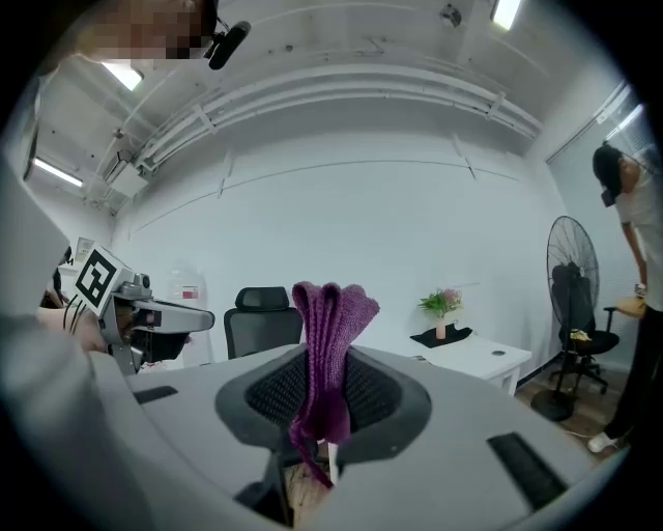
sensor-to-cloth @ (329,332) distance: 9.2 cm
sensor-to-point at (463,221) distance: 100.3 cm
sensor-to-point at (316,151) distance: 127.5 cm
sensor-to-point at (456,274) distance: 95.4 cm
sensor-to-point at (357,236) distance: 108.9 cm
